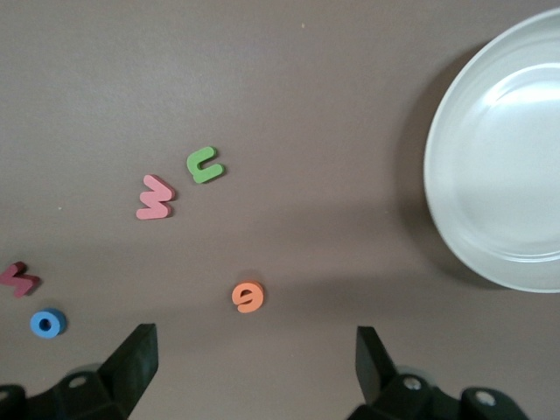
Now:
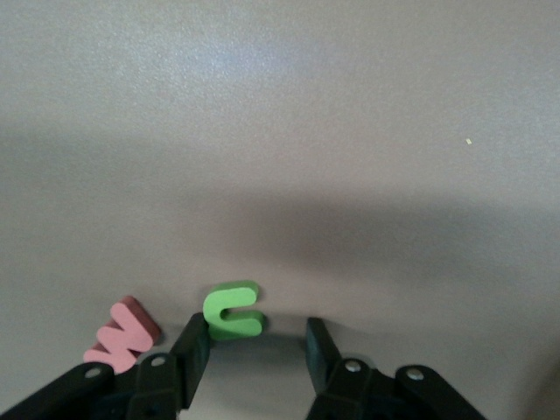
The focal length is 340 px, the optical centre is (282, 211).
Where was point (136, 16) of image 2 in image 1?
[113, 18]
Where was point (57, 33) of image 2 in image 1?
[75, 41]
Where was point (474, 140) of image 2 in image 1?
[305, 26]
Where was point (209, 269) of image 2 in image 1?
[191, 144]
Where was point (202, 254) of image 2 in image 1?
[184, 136]
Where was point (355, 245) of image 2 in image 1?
[264, 104]
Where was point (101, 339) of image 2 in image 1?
[142, 200]
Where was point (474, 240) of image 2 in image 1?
[326, 80]
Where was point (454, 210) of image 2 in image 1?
[309, 67]
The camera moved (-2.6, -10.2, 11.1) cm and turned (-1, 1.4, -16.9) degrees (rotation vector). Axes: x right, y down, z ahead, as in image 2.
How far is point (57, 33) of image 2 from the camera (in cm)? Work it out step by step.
Match in image 1: (75, 41)
Lens distortion: small
With the camera's turn undone = (75, 41) rotated by (1, -1.4, 16.9) degrees = (122, -24)
Disparity in x = 122 − 57 = 65 px
Pixels from centre = 122 − 282 = -160 px
Depth = (focal length × move right − pixels from centre × move ahead) / disparity = (340 × (-2.6) − (-160) × 11.1) / 65 = (-884 − (-1776)) / 65 = 892 / 65 = 13.7 cm
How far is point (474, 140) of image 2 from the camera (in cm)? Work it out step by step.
Match in image 1: (305, 26)
Lens distortion: small
With the camera's turn undone = (305, 26) rotated by (1, -1.4, 16.9) degrees = (351, 33)
Disparity in x = 351 − 474 = -123 px
Pixels from centre = 351 − 282 = 69 px
Depth = (focal length × move right − pixels from centre × move ahead) / disparity = (340 × (-2.6) − 69 × 11.1) / (-123) = (-884 − 765.9) / (-123) = -1649.9 / (-123) = 13.4 cm
